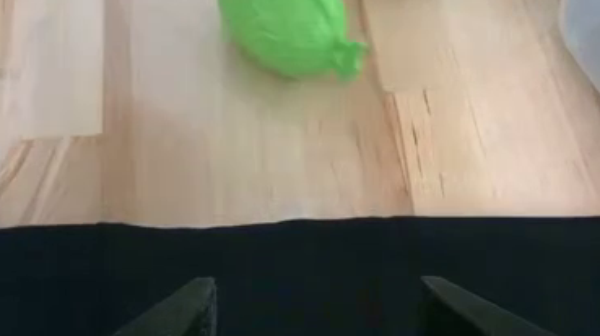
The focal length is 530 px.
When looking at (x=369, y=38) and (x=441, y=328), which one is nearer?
(x=441, y=328)

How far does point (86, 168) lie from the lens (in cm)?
23.5

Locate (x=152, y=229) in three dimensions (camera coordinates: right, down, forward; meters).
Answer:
(-0.061, 0.025, 0.213)

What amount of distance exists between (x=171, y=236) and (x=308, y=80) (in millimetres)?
108

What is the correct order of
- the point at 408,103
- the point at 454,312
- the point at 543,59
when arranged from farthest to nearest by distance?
the point at 543,59 > the point at 408,103 > the point at 454,312

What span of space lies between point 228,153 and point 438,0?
0.151 metres

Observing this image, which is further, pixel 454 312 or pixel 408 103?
pixel 408 103

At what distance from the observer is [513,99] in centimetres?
27.9

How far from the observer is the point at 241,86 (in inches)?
10.39

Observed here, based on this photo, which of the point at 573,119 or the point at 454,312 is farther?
the point at 573,119

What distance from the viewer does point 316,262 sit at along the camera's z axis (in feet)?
0.710

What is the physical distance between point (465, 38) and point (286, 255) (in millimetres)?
162

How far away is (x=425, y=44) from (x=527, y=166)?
8.3cm

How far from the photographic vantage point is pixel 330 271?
0.216 meters

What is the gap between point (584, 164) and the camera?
265 mm

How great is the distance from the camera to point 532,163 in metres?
0.262

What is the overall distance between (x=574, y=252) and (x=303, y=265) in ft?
0.402

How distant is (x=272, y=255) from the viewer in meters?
0.215

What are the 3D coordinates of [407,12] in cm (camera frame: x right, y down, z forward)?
(5.8, -8.4, 29.8)

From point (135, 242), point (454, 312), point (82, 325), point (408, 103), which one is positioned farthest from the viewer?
point (408, 103)

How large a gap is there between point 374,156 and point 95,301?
0.140 metres

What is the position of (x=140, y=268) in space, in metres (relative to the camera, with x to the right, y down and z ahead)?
(-0.062, 0.039, 0.201)

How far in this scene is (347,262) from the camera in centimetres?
21.8
